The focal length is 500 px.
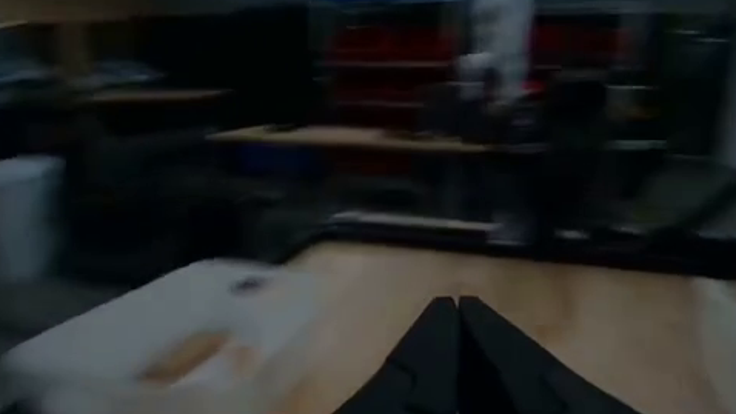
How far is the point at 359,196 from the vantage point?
325.9 cm

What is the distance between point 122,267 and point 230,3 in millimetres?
1849

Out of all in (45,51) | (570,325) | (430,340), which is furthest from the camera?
(45,51)

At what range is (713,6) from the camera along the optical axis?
3.009m

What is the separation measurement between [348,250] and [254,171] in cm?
272.3

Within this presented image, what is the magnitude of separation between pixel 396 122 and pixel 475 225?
261.5 cm

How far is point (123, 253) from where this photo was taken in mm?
2899

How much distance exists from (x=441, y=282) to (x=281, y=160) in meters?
2.814

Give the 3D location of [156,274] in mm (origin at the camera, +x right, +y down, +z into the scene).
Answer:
(-1149, 374, 2814)

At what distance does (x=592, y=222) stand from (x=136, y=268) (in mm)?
2659

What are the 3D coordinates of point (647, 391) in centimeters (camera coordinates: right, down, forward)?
(24.3, 16.1, 40.3)

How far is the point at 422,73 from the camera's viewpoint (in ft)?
10.872

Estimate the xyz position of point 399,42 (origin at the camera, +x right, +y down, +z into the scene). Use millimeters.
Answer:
(211, -1065, 3296)

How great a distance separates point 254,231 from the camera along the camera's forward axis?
2768 mm

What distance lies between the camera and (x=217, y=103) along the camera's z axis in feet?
11.652

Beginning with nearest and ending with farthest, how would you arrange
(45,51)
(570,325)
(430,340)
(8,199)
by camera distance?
(430,340)
(570,325)
(8,199)
(45,51)

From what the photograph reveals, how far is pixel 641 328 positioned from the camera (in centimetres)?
51.1

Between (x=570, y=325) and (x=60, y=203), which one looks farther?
(x=60, y=203)

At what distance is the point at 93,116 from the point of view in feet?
11.319

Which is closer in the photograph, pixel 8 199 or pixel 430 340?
pixel 430 340

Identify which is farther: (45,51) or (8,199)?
(45,51)

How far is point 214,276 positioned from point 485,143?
2.311 meters

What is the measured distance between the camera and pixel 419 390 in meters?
0.064
